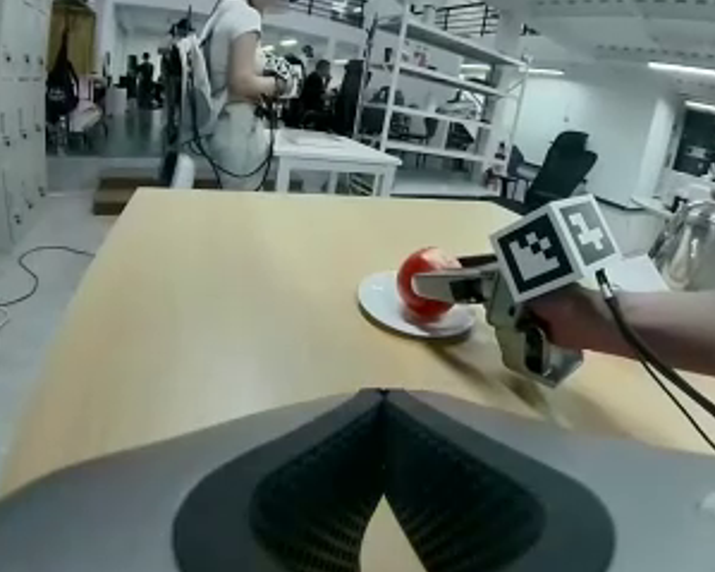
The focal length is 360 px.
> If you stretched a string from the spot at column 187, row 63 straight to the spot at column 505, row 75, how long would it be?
425.6 cm
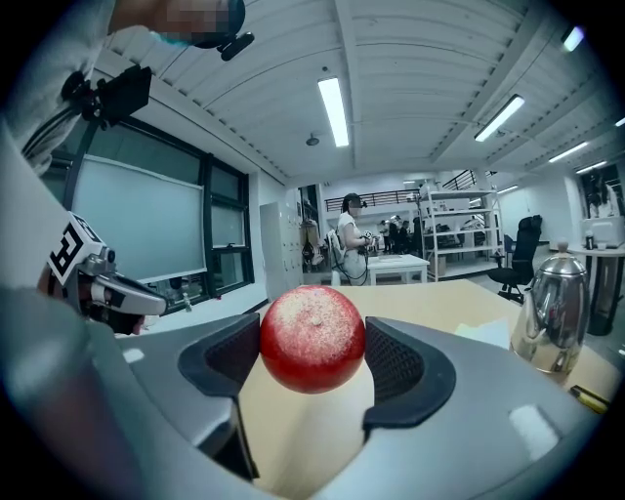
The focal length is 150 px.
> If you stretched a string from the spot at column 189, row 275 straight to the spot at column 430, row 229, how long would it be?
449.0 cm
